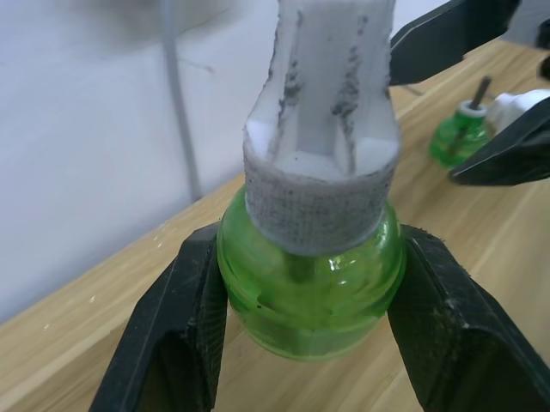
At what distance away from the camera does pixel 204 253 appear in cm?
7.2

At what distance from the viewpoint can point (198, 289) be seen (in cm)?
6.4

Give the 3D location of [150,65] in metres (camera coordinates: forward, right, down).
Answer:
(0.211, -0.079, -0.087)

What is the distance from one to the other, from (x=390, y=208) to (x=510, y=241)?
21.9 cm

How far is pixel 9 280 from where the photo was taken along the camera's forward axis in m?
0.219

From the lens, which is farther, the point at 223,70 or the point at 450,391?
the point at 223,70

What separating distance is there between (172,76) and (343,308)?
20.9 centimetres

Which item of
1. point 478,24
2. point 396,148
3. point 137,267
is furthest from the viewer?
point 137,267

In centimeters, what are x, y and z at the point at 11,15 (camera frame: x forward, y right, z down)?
(15.4, -12.2, -8.7)

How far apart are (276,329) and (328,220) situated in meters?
0.028

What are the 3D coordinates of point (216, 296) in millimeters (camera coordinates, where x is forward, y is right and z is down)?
(71, -13, 19)

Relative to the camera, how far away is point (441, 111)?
0.348 m

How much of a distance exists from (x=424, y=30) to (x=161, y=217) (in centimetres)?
23.1

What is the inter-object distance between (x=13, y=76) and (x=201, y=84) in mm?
113

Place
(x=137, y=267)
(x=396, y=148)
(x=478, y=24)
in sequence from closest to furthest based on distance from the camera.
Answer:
(x=396, y=148)
(x=478, y=24)
(x=137, y=267)

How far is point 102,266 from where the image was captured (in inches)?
9.71

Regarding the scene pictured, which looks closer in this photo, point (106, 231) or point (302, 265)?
point (302, 265)

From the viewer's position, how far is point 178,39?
21.4 centimetres

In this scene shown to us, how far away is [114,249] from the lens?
10.51 inches

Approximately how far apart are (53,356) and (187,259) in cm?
19.9

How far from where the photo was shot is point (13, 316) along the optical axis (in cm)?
23.3

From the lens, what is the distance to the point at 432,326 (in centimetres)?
6.4
